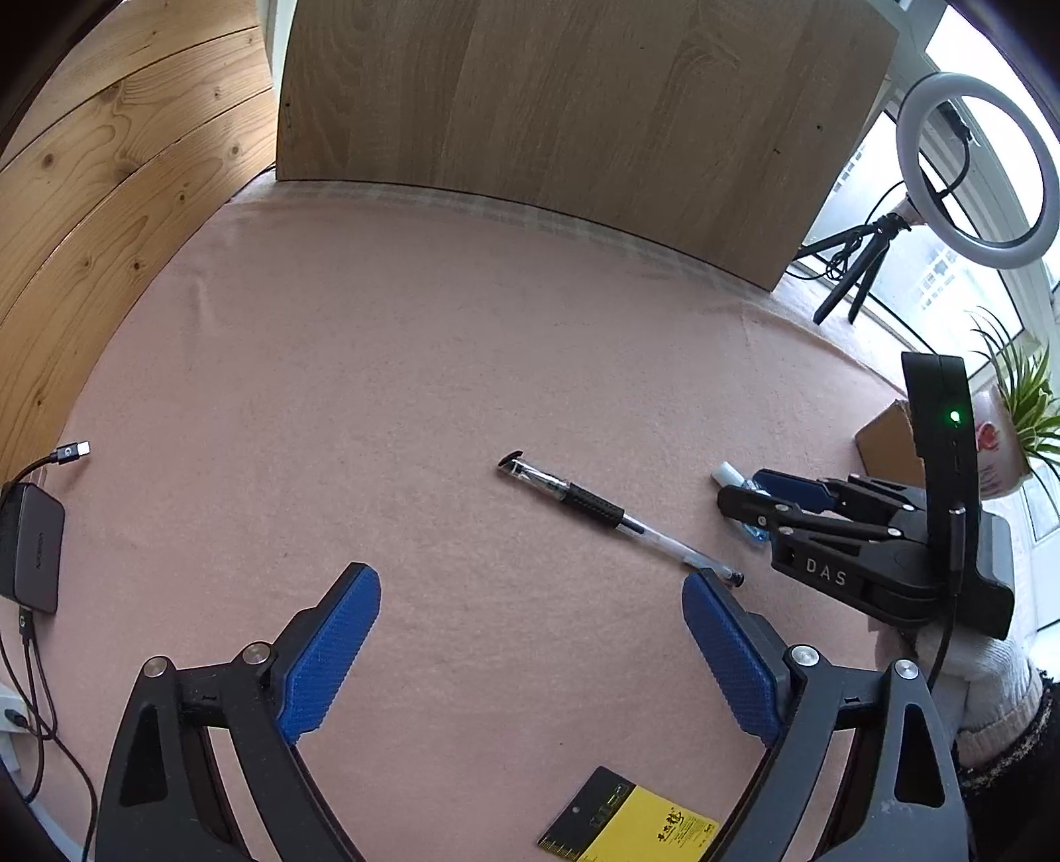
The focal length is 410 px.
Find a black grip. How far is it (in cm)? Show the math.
Location: (605, 513)
Edges: (567, 492), (621, 521)
Size in the image = √((621 − 567)² + (521 − 492)²) = 61 px
Real size ≈ 3.0 cm
Distance from the camera = focal length × real size / size in the image = 410 × 3.0 / 61 = 20.2 cm
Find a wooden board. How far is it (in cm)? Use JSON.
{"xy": [701, 126], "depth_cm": 25.3}
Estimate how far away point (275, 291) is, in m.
0.214
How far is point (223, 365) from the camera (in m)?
0.181
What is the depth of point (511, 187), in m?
0.314
